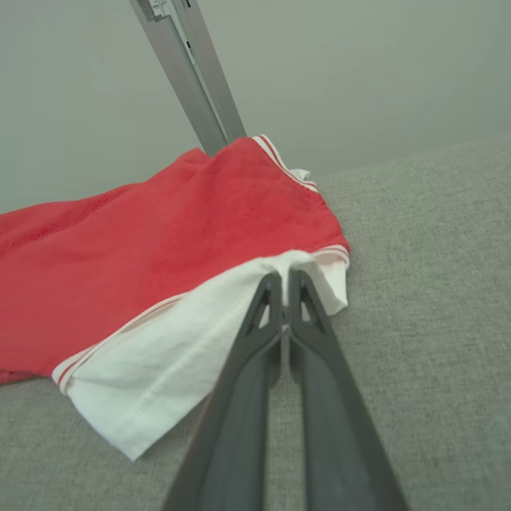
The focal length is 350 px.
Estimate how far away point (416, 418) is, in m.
0.13
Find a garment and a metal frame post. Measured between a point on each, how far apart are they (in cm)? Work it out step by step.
Garment: at (123, 263), depth ≈ 24.6 cm
Metal frame post: at (187, 72), depth ≈ 48.0 cm
Gap in the image plane ≈ 25.9 cm
Depth gap = 48.0 - 24.6 = 23.4 cm
Distance = √(gap in the image plane² + depth gap²) = √(25.9² + 23.4²) = 34.9 cm
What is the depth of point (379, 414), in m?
0.14
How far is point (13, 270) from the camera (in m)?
0.27
